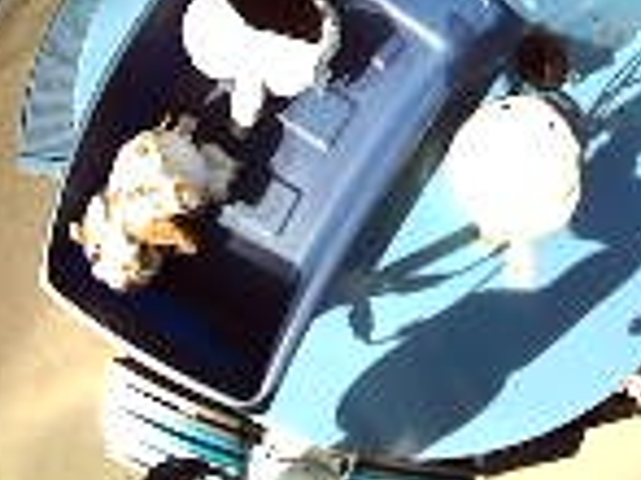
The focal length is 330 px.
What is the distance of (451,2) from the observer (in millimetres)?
237

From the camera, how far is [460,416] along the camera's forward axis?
1.235 ft

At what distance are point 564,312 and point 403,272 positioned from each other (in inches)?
9.25

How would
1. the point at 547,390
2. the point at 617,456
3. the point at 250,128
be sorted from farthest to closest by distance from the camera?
the point at 617,456, the point at 547,390, the point at 250,128

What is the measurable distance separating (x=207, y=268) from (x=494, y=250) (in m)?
0.31

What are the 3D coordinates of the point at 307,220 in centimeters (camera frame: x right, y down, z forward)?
(-1.3, -1.9, 33.8)

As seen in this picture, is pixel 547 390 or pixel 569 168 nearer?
pixel 569 168

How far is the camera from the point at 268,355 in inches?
11.66

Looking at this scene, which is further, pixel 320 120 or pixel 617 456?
pixel 617 456

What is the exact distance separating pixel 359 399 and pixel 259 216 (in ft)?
0.76

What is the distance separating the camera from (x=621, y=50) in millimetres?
280

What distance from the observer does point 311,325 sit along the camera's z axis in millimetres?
363

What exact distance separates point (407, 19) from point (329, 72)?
0.336 feet

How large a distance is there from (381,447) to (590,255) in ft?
1.26

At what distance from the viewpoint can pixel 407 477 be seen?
44.2cm

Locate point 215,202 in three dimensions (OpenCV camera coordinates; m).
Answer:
(-0.099, -0.034, 0.326)

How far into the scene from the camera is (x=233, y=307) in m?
0.35

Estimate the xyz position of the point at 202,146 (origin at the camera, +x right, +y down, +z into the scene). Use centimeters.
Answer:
(-11.6, -8.6, 32.6)

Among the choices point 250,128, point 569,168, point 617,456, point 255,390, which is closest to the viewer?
point 569,168

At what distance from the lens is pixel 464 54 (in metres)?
0.22

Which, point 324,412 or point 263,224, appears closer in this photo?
point 263,224

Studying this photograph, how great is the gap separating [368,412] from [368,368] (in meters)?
0.06

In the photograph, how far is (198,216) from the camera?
32.7 cm
